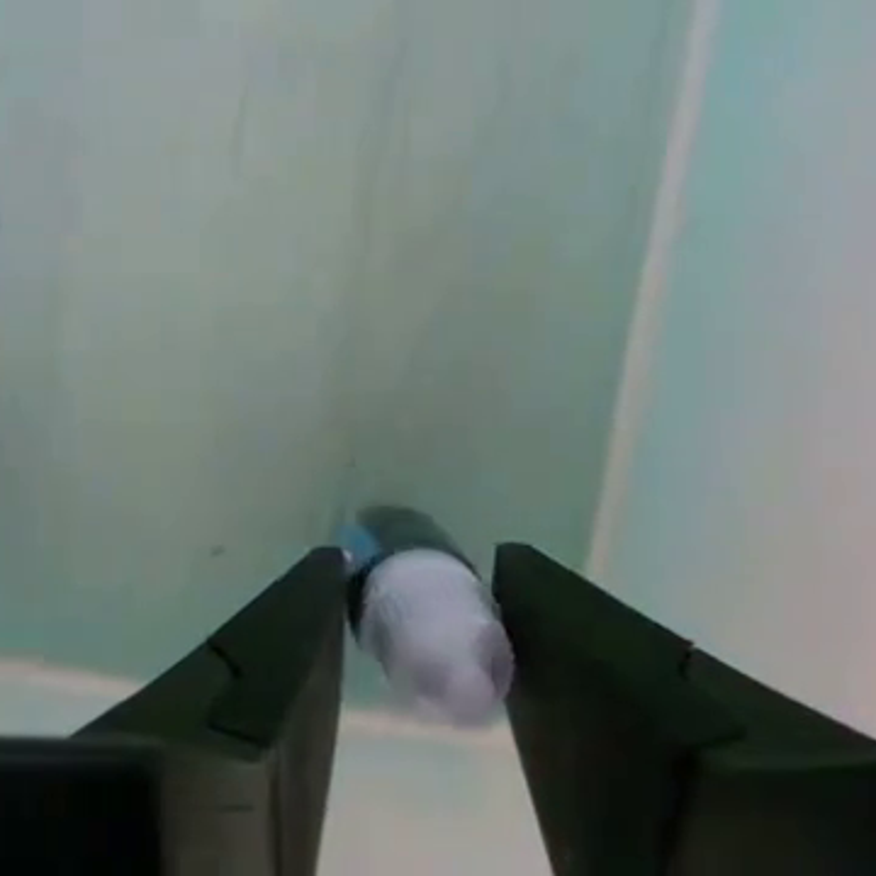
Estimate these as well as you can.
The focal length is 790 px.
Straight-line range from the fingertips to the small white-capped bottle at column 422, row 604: 0.7 inches.
